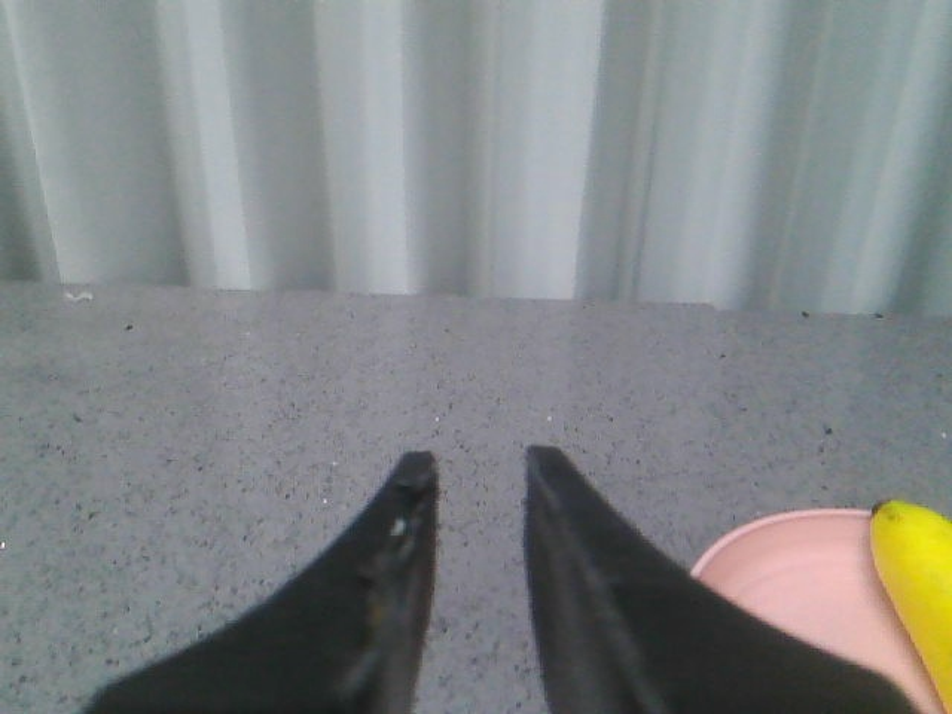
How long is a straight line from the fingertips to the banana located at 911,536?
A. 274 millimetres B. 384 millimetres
A. 274 millimetres

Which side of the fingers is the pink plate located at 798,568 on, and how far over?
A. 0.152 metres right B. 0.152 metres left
A. 0.152 metres right

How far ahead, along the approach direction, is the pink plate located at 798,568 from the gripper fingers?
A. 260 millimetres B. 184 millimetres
B. 184 millimetres

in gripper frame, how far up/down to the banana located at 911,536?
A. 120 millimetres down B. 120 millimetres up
A. 120 millimetres down

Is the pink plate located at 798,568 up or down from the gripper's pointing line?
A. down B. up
A. down

